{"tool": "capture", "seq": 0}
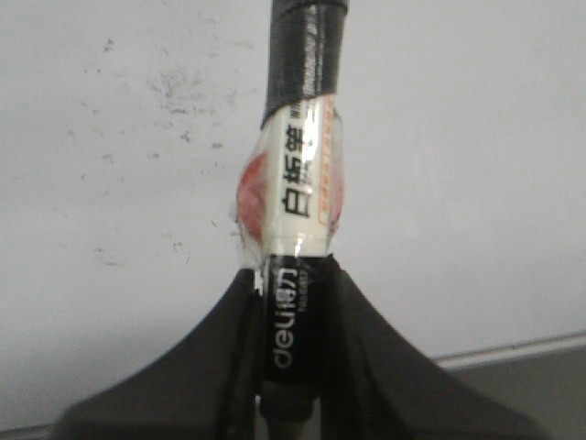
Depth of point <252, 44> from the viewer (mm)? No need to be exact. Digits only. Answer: 261
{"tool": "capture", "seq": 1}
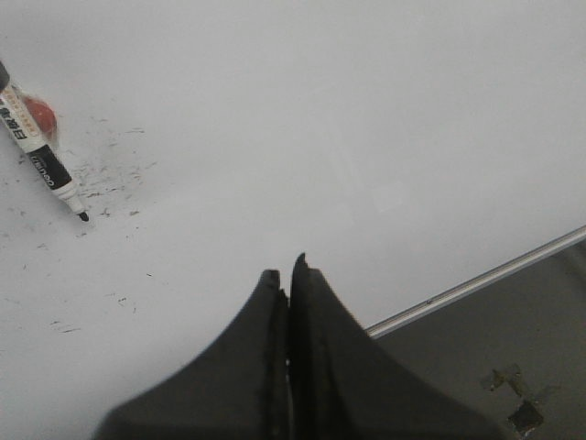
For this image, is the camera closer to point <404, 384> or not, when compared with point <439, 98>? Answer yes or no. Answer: Yes
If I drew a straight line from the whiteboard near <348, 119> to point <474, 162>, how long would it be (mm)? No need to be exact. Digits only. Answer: 134
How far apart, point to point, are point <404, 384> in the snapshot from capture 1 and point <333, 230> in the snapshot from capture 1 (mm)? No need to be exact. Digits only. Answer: 332
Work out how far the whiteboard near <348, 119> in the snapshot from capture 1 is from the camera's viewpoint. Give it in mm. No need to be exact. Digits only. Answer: 360
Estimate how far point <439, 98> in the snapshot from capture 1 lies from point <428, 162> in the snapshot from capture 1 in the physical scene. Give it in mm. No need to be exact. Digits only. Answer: 55
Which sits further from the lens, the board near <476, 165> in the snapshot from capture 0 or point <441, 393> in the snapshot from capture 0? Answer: board near <476, 165> in the snapshot from capture 0
